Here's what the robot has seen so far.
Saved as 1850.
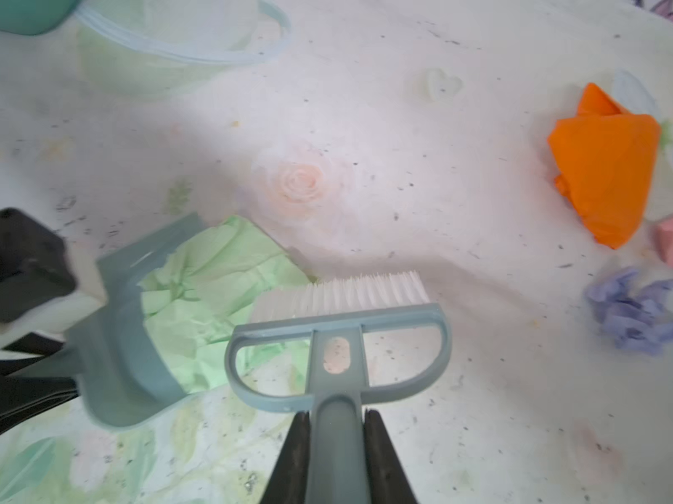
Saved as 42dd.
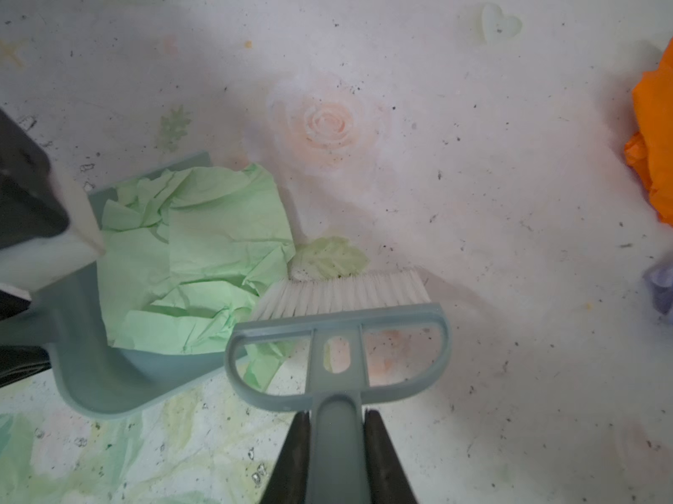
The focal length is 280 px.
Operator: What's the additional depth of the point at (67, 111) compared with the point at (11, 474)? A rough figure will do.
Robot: 5 cm.
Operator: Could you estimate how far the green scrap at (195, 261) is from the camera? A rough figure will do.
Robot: 16 cm.
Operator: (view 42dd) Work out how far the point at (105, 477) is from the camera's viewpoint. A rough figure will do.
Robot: 16 cm.
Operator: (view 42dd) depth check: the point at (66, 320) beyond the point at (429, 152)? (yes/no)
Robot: No.
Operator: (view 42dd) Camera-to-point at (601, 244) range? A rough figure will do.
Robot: 19 cm.
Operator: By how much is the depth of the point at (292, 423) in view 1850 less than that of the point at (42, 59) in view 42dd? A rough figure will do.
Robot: 14 cm.
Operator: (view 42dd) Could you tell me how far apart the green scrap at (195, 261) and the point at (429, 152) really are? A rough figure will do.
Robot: 17 cm.
